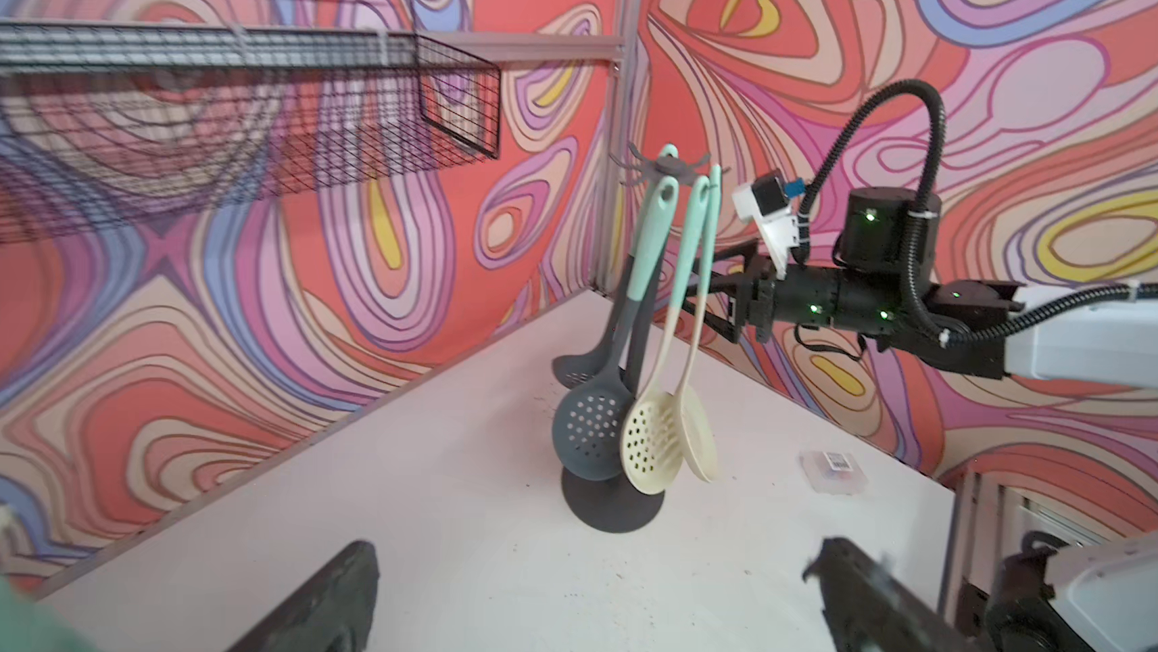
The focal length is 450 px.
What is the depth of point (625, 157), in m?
0.92
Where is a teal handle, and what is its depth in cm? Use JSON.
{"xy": [658, 209], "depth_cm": 36.1}
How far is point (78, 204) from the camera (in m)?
0.40
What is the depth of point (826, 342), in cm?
77.3
